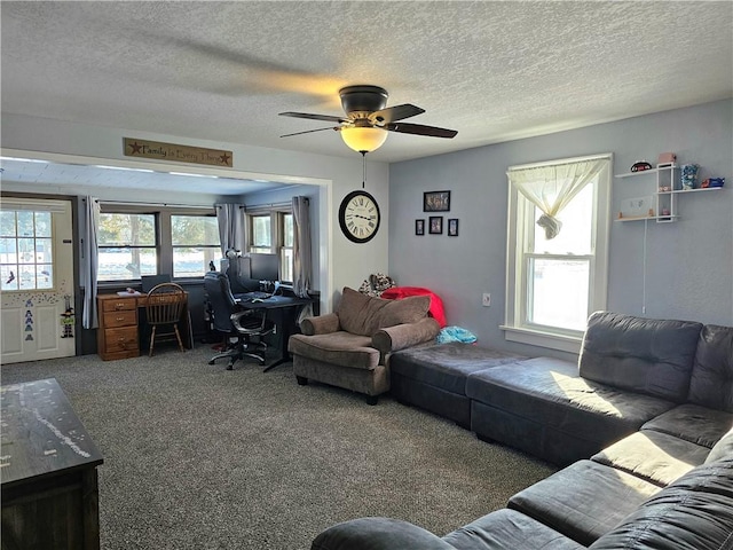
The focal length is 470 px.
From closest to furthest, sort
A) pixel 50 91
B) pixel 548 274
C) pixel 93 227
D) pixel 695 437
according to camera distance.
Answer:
pixel 695 437 → pixel 50 91 → pixel 548 274 → pixel 93 227

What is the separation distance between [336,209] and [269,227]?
2.04 metres

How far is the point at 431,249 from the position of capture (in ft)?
16.9

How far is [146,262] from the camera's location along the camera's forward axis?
691 cm

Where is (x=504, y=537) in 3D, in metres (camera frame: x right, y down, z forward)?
(0.47, 0.90, 1.62)

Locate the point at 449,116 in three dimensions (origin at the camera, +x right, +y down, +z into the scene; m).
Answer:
(0.61, -1.17, 3.48)

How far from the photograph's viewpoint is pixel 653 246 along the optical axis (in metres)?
3.41

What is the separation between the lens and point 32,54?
7.61ft

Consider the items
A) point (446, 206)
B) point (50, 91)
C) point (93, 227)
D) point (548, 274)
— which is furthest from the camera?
point (93, 227)

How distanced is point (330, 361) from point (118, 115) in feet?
8.45

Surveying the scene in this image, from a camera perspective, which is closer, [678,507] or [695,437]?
[678,507]

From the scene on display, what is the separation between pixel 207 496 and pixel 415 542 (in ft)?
6.44

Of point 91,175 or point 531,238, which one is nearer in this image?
point 531,238

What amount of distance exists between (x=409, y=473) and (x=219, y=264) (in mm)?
5300

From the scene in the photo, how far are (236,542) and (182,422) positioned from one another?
1.71 meters

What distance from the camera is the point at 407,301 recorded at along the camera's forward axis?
4660 mm

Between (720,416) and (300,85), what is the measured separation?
9.87 ft

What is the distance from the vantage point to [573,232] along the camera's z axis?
13.1 feet

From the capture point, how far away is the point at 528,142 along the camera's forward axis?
418 centimetres

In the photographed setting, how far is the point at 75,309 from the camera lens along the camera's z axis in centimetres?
610

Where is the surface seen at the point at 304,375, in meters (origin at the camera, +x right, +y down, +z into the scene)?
(-0.60, 0.97, 4.58)

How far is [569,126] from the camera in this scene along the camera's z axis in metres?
3.80

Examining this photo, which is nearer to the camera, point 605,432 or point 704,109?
point 605,432
